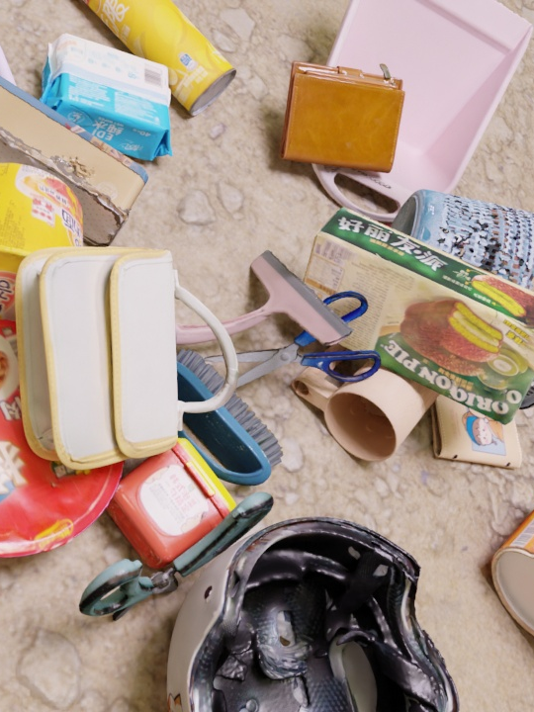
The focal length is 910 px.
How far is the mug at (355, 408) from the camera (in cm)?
92.5
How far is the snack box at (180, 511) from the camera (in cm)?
75.9
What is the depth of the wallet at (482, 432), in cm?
100.9
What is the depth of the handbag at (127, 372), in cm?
70.2
